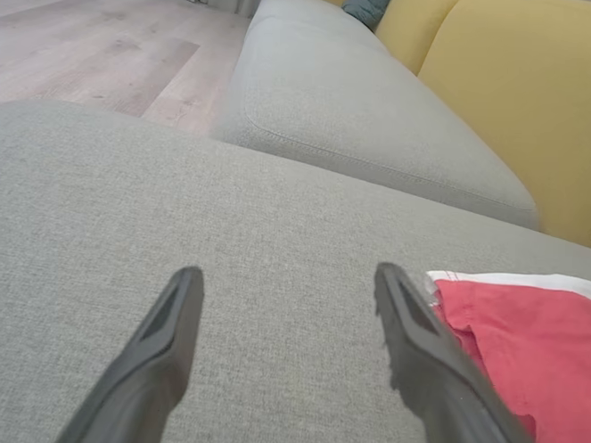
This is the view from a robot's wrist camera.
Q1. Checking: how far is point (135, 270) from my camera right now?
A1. Around 10.0 inches.

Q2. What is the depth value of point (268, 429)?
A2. Around 7.8 inches.

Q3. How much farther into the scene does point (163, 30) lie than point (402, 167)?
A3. Around 65.8 inches.

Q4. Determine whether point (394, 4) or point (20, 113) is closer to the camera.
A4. Point (20, 113).

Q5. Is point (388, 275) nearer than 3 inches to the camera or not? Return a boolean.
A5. False

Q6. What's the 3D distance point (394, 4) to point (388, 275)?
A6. Around 93.1 inches.

